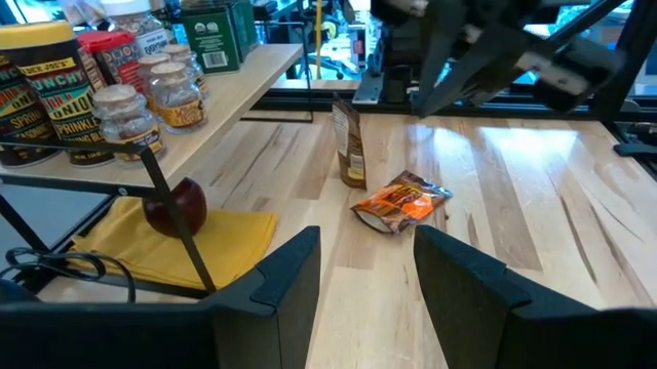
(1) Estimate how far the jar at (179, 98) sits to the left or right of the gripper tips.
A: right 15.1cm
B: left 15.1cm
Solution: B
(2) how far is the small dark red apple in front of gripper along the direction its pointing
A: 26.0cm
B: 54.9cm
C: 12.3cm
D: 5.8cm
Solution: A
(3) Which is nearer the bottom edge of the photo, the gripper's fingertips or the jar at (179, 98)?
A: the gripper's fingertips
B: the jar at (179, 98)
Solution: A
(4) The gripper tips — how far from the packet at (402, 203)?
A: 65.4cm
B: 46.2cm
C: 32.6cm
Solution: C
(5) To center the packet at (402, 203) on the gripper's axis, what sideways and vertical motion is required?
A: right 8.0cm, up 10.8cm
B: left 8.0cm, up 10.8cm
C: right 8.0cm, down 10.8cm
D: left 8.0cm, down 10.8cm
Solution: C
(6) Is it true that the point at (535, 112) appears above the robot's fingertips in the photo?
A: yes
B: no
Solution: A
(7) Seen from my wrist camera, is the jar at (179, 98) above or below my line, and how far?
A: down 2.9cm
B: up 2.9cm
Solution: B
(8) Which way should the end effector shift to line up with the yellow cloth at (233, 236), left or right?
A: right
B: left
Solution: B
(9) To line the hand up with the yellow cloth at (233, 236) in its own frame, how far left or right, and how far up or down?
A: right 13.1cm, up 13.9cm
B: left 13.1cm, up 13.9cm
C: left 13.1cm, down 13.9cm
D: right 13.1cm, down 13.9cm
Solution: C
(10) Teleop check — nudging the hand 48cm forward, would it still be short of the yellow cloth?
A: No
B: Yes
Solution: A
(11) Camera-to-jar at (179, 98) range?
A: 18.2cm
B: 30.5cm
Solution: B
